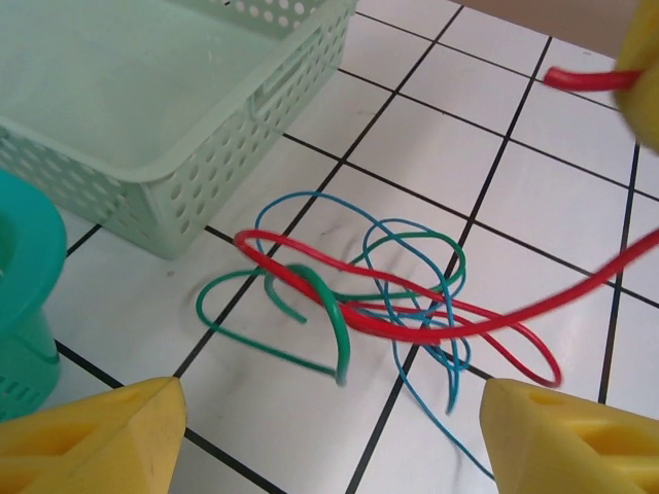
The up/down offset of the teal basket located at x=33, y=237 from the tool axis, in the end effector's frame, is 0.9in up.
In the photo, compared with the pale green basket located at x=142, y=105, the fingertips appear lower.
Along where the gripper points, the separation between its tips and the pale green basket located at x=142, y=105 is 10.0in.
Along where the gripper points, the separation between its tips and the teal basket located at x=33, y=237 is 1.6in.
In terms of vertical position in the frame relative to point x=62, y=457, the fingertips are further up.
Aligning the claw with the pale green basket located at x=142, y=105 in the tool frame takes 5.6in to the left and 1.3in up.
